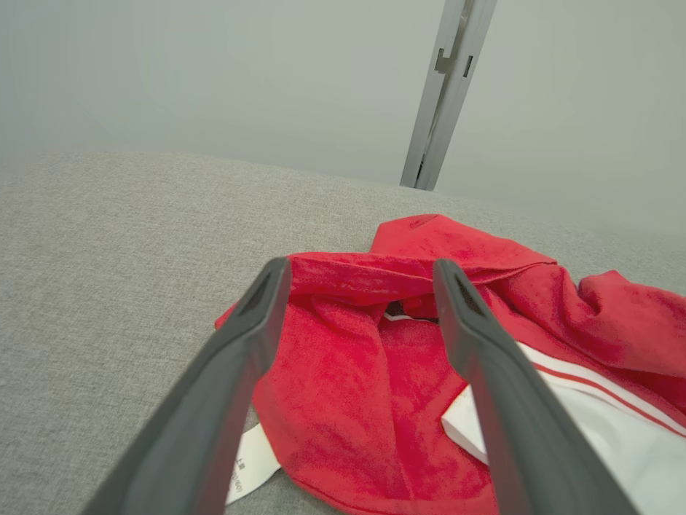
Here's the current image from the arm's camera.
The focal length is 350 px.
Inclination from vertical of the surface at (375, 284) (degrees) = 10
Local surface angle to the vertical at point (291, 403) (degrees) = 75
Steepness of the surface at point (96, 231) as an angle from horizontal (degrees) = 0
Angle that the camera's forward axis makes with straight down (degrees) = 51
